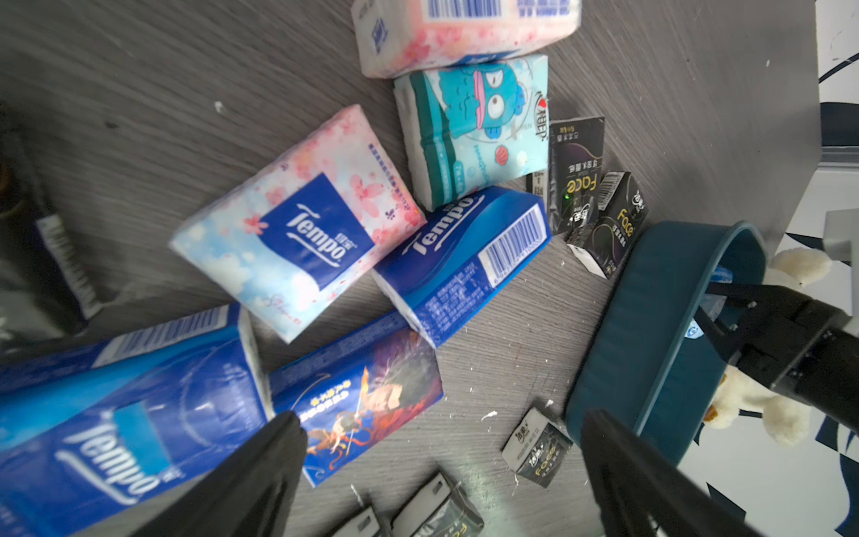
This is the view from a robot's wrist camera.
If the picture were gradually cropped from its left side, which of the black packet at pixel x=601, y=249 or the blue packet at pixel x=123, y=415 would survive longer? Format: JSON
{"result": "the black packet"}
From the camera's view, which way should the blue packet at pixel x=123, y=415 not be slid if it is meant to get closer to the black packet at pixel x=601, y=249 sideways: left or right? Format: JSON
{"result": "left"}
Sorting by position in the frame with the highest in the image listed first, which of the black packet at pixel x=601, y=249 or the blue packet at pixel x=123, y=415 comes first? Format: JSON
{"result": "the black packet"}
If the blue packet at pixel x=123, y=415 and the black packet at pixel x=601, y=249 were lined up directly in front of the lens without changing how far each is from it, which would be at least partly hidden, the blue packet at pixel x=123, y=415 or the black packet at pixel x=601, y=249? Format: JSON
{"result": "the black packet"}
